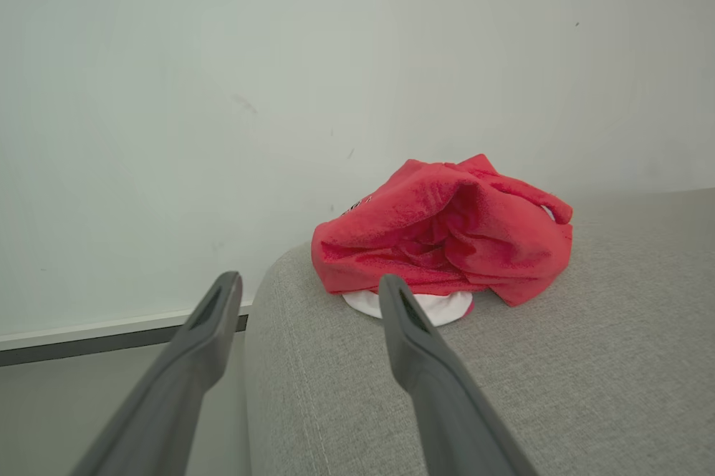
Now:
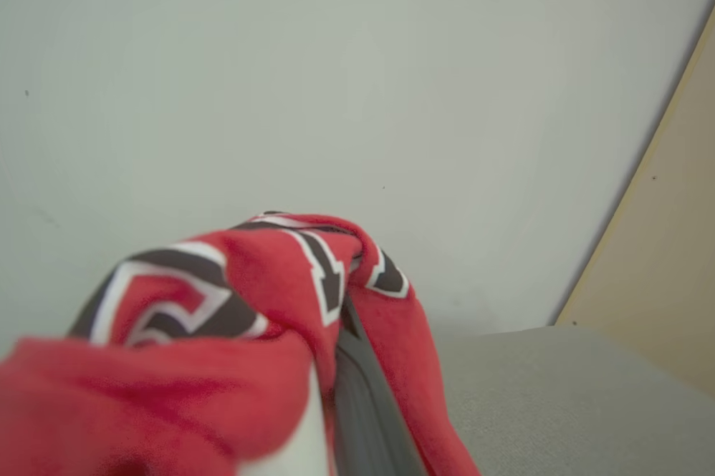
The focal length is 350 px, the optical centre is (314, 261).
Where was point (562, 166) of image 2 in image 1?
out of view
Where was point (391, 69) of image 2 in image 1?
out of view
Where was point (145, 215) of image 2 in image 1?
[304, 77]
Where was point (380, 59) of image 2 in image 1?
out of view
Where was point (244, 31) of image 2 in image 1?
out of view
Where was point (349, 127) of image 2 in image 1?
out of view
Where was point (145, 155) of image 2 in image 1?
[302, 5]
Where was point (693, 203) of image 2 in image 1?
out of view
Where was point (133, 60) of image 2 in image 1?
out of view
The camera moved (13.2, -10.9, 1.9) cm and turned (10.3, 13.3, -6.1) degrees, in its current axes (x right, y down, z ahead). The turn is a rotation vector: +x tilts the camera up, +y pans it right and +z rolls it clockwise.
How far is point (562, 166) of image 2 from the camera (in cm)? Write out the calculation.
Match in image 1: out of view, so can't triangulate
Estimated depth ≈ 73.7 cm
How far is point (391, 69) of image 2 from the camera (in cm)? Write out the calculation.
Match in image 1: out of view, so can't triangulate
Estimated depth ≈ 52.8 cm
